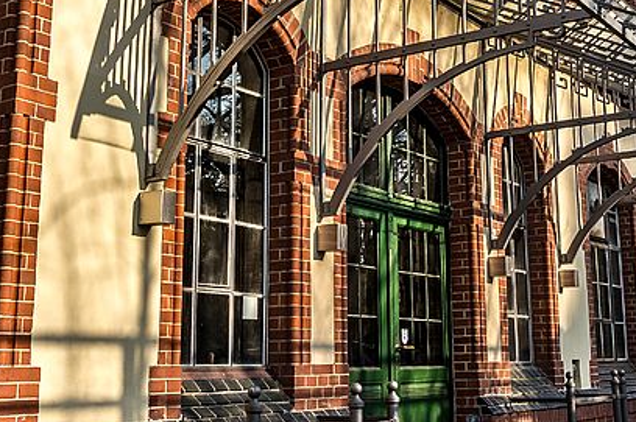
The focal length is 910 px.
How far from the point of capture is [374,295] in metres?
7.67

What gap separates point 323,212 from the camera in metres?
6.66

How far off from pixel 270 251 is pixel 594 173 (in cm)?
665

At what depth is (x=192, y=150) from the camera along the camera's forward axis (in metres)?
5.86

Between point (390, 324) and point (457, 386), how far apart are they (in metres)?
1.15

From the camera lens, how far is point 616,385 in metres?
9.06

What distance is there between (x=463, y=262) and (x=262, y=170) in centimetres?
292

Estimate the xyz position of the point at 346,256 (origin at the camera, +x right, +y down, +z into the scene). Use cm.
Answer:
(23, 36, 720)

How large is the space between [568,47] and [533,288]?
3.20 meters

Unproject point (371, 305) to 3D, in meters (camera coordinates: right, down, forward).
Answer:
(0.45, 0.80, 7.62)

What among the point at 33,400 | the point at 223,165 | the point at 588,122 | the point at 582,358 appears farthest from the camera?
the point at 582,358

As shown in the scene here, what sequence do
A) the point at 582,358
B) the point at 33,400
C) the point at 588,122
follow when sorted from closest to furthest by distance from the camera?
the point at 33,400
the point at 588,122
the point at 582,358

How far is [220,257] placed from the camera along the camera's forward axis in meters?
6.04

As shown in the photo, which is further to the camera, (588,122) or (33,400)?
(588,122)

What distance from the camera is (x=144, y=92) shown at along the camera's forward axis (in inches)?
209

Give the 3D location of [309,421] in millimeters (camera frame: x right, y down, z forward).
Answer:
(-56, 1396, 6035)

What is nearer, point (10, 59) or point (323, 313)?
point (10, 59)

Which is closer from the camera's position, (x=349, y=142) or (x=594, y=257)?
(x=349, y=142)

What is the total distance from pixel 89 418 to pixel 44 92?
66.8 inches

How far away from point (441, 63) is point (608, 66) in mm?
1577

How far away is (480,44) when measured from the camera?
9139 mm

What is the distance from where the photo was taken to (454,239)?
8.77 m

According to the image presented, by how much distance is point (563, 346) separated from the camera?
32.9 ft
